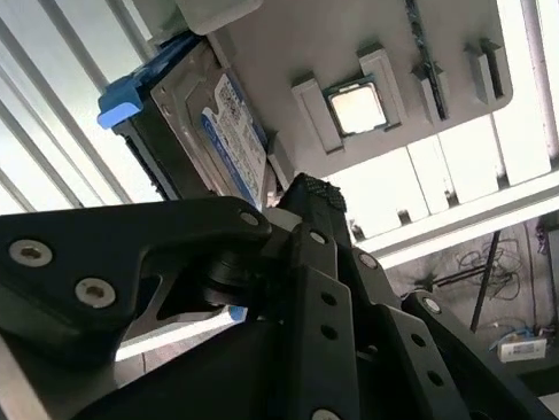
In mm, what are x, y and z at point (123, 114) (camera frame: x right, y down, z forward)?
(-56, -34, 166)

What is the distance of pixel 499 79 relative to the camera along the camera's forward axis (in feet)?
0.936

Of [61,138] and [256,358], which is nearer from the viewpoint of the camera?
[256,358]

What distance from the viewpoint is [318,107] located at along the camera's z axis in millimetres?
313

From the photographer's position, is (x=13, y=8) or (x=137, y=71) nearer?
(x=137, y=71)

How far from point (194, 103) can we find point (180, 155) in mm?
37

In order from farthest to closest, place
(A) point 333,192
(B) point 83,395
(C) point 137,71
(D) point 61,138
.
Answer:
(D) point 61,138, (C) point 137,71, (A) point 333,192, (B) point 83,395

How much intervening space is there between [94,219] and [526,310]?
1.676m

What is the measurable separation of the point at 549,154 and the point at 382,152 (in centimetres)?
13.0

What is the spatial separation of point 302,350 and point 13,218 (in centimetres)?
5.4

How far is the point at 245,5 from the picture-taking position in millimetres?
164

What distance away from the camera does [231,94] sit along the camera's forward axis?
0.907ft

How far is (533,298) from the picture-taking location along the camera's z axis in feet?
4.798

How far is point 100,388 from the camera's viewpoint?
0.226 feet

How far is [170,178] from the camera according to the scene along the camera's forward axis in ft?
0.615

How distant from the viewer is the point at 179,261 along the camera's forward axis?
9.7cm

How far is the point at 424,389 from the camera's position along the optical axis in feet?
0.255

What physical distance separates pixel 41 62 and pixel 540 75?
34.5 cm

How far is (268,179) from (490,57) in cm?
15.6

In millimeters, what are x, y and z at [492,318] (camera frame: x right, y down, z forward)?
(719, 365, 1506)

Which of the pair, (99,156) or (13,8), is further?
(99,156)

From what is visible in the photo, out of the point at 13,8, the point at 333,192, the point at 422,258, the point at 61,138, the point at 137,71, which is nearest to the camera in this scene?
the point at 333,192

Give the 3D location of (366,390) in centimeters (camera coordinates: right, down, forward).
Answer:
(1.6, 3.4, 8.3)
